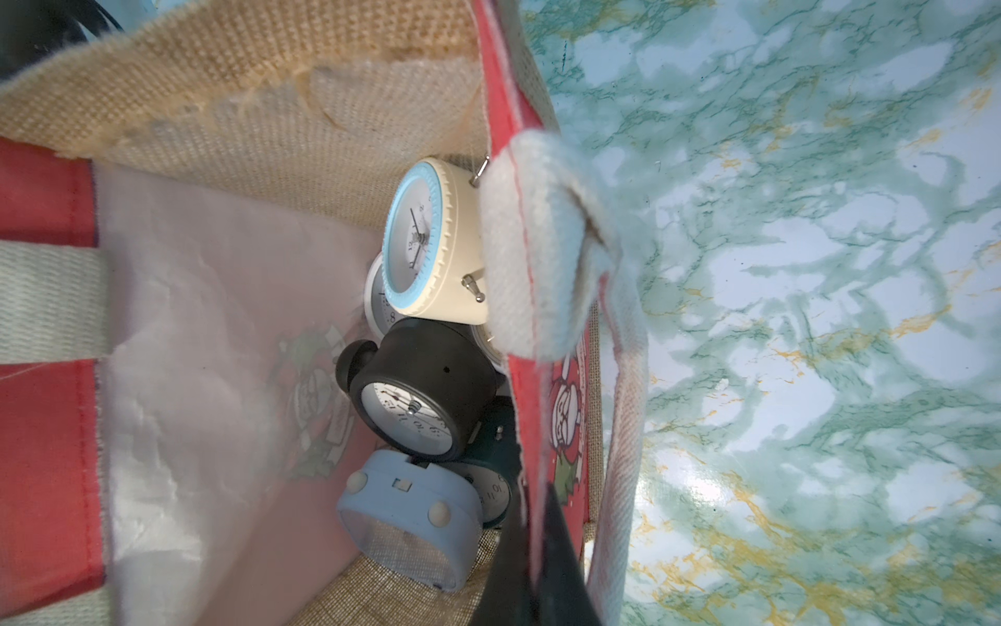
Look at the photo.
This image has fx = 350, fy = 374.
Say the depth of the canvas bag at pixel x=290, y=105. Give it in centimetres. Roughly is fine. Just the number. 11
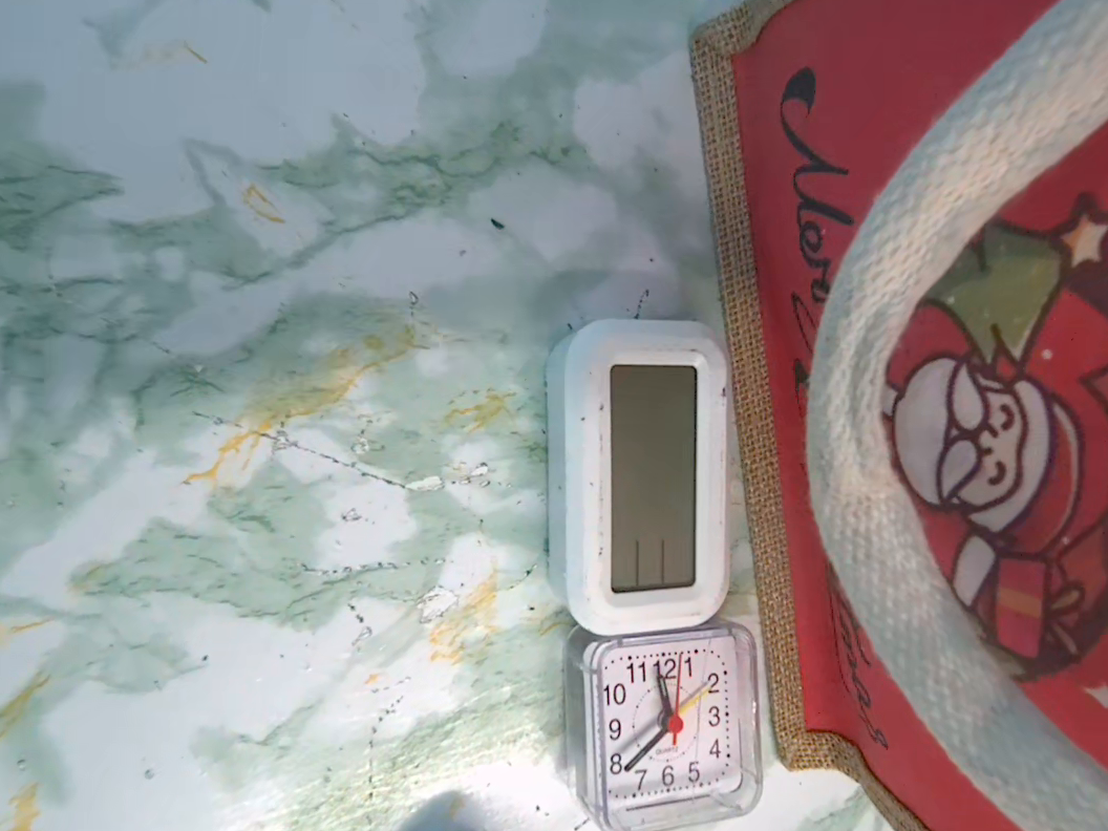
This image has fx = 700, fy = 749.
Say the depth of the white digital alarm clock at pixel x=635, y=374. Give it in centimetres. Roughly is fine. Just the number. 21
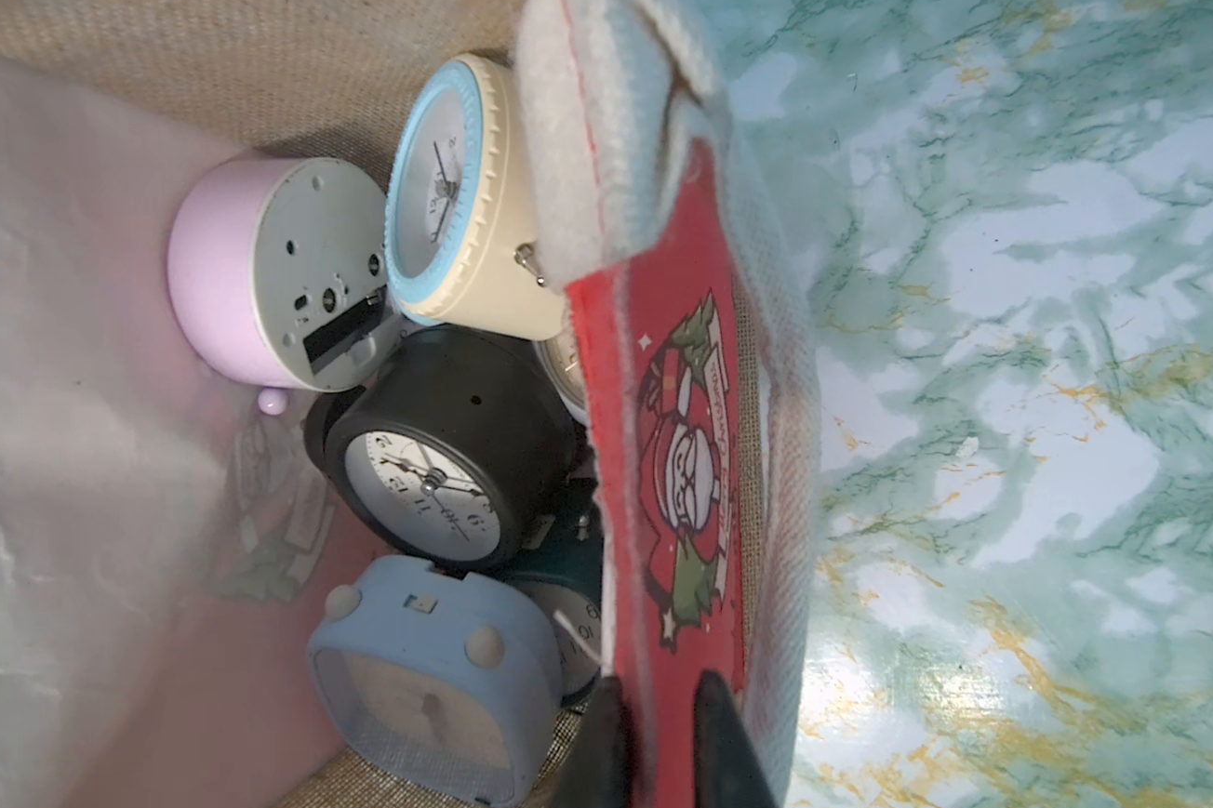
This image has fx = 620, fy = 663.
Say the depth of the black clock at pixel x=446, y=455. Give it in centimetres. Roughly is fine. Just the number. 22
